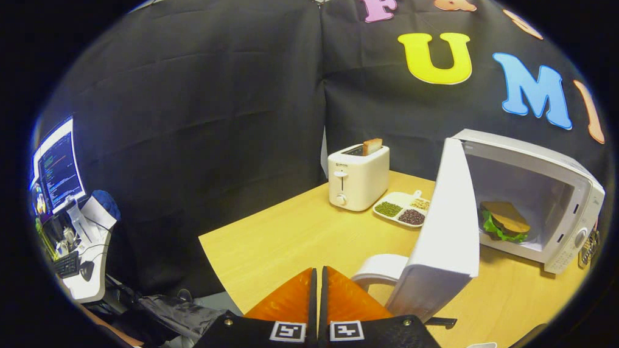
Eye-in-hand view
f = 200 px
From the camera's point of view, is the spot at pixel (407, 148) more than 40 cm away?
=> yes
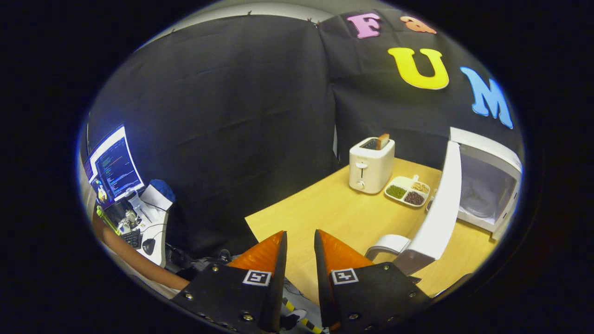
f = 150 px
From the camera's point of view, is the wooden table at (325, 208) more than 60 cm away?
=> no
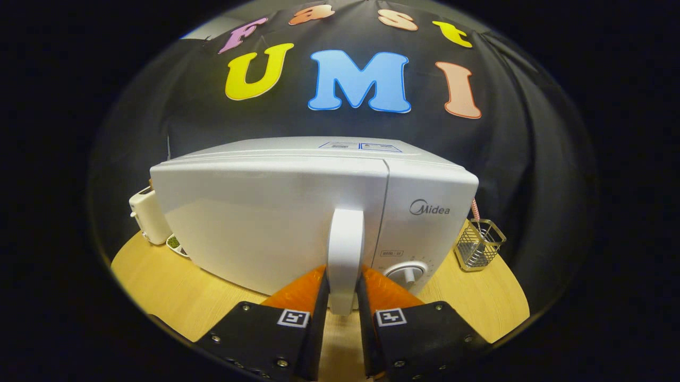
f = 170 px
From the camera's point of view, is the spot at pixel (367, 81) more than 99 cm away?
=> no
